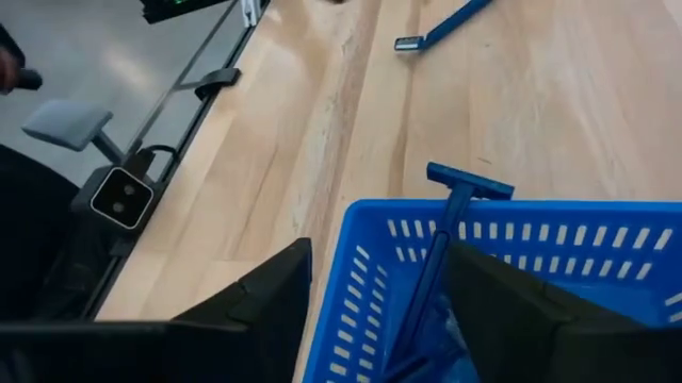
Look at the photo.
Prompt: lateral offset of the blue bin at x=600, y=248 from the gripper fingers? In cm, please.
Response: The side-to-side move that centers the gripper on the blue bin is 10.3 centimeters to the right.

Prompt: 7 centimeters forward along the gripper axis — would that still leave it short of the blue bin? True or false?
Response: False

